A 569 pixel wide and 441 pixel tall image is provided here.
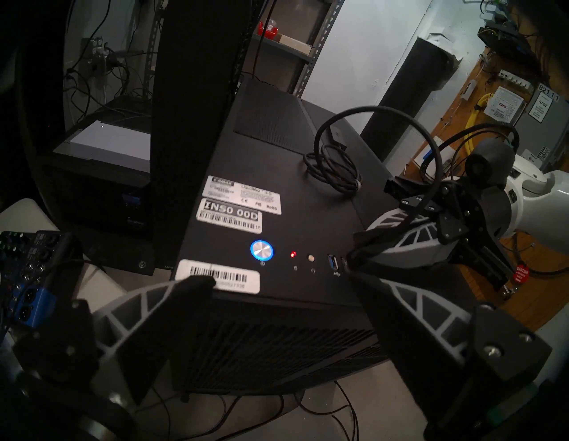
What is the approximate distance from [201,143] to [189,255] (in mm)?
394

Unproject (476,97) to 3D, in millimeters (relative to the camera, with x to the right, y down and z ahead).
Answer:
(1076, -670, 958)

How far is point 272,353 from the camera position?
210 millimetres

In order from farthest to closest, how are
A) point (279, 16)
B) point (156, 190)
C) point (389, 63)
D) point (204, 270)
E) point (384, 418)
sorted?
point (389, 63) > point (279, 16) > point (384, 418) > point (156, 190) > point (204, 270)

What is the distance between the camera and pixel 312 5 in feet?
3.789

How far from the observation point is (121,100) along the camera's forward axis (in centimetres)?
93.3

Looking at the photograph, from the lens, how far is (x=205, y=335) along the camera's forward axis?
0.162 m

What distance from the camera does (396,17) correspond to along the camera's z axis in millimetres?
1201

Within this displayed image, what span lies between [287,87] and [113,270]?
153.5cm

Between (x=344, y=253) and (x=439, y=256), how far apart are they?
3.05 inches

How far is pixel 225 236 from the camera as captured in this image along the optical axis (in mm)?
154

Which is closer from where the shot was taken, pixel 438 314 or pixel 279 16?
pixel 438 314

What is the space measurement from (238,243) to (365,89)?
1.865 meters

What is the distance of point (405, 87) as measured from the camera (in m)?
1.337

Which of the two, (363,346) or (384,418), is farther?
(384,418)

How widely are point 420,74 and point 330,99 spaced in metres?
0.651

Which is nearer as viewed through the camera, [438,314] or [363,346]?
[438,314]

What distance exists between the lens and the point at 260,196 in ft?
0.668

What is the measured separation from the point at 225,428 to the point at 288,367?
0.469 metres

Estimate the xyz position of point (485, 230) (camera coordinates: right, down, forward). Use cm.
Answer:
(16.7, 1.0, 15.3)

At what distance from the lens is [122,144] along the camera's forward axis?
65.4 cm

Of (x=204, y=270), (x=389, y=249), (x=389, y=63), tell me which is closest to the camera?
(x=204, y=270)

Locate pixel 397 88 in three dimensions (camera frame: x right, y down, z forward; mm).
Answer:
(804, -910, 1376)
